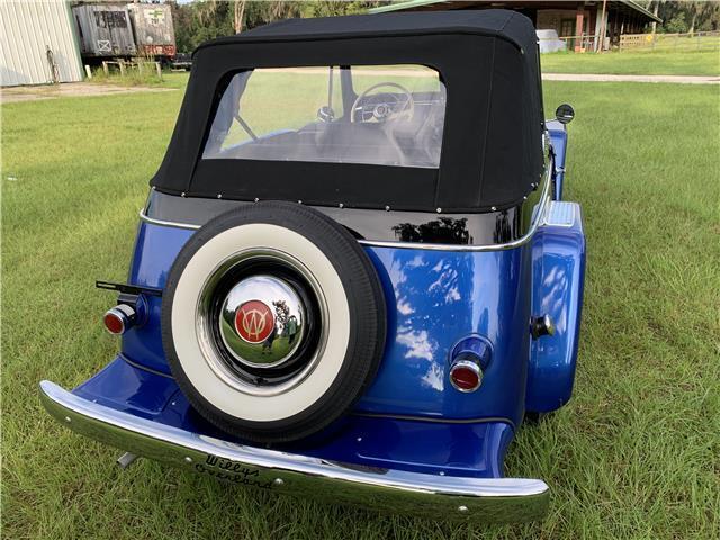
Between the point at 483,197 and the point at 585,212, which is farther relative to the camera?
the point at 585,212

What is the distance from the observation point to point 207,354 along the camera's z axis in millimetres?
1764

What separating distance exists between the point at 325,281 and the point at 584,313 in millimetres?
2133

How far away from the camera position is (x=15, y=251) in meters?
4.43

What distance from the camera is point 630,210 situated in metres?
4.79

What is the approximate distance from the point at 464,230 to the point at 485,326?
31 cm

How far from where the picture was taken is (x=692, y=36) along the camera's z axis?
131 feet

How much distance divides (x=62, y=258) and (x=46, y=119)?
8763 mm

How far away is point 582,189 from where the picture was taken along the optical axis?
5.48m

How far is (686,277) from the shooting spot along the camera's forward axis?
3596 mm

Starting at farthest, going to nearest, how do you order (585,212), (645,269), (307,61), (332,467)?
(585,212) → (645,269) → (307,61) → (332,467)

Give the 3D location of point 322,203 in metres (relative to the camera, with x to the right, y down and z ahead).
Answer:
(-0.13, -0.23, 1.91)

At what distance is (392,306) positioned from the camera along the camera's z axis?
5.78 ft

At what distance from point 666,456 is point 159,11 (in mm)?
31551

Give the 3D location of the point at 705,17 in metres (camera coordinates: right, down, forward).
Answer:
(40.95, -29.90, 67.00)

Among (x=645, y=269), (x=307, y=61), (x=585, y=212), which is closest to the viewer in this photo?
(x=307, y=61)

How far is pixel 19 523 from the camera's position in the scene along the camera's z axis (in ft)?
6.79

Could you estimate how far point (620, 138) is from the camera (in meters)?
7.67

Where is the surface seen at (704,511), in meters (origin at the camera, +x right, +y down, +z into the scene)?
(1.20, 0.84, 1.97)

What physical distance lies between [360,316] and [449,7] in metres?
32.1

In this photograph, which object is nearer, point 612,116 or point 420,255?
point 420,255

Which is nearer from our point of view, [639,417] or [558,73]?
[639,417]

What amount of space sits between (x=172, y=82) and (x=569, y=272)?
21.3 meters
